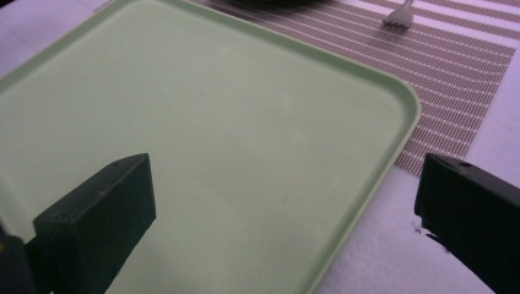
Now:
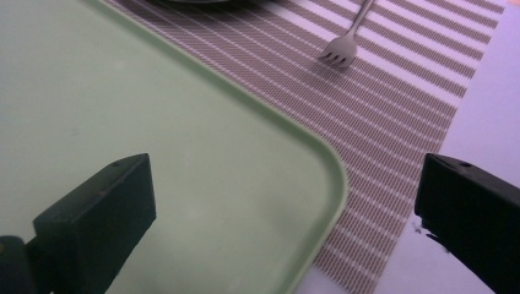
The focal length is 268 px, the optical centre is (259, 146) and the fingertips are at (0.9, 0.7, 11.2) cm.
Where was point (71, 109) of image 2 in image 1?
[196, 80]
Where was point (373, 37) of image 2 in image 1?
[427, 6]
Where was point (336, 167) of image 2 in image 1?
[409, 97]
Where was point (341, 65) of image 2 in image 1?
[400, 30]
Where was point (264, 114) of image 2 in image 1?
[342, 67]
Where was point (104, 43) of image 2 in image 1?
[211, 37]
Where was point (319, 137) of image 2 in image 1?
[391, 76]
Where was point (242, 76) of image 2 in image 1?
[319, 47]
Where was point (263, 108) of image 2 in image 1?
[338, 61]
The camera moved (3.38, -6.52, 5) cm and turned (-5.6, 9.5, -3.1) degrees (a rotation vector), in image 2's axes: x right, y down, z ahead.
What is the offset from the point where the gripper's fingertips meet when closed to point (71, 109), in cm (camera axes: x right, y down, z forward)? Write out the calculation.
Same point in image 1: (196, 80)
Lens distortion: small
With the camera's turn undone = (196, 80) rotated by (5.6, -9.5, 3.1) degrees = (149, 42)
Parallax in x = 149 − 71 = 78 px
Pixels from centre = 149 − 259 = -110 px
Depth = (focal length × move right − pixels from centre × move ahead) ÷ parallax = (268 × 3.38 − (-110) × 5) ÷ 78 = (905.84 − (-550)) ÷ 78 = 1455.84 ÷ 78 = 18.7 cm
Right of the camera ≈ -13.3 cm
Down from the camera ≈ -2.6 cm
From the fingertips = (right, down, depth) − fingertips = (-13.3, -2.6, 18.7) − (0.9, 0.7, 11.2) = (-14.2, -3.3, 7.5) cm
Is that point where the fingertips would close? no
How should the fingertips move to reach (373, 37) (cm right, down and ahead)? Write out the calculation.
Same point in image 1: (427, 6)
Lens distortion: small
With the camera's turn undone = (427, 6) rotated by (5.6, -9.5, 3.1) degrees = (385, -7)
Parallax in y = -7 − 37 = -44 px
Pixels from centre = -7 − 146 = -153 px
Depth = (focal length × move down − pixels from centre × move ahead) ÷ parallax = (268 × (-6.52) − (-153) × 5) ÷ (-44) = (-1747.36 − (-765)) ÷ (-44) = -982.36 ÷ (-44) = 22.3 cm
Right of the camera = (x − centre x) × depth ÷ focal length = (373 − 259) × 22.3 ÷ 268 = 9.5 cm
Down from the camera = (y − centre y) × depth ÷ focal length = (37 − 146) × 22.3 ÷ 268 = -9.1 cm
From the fingertips = (right, down, depth) − fingertips = (9.5, -9.1, 22.3) − (0.9, 0.7, 11.2) = (8.6, -9.8, 11.1) cm
Is that point where the fingertips would close? no
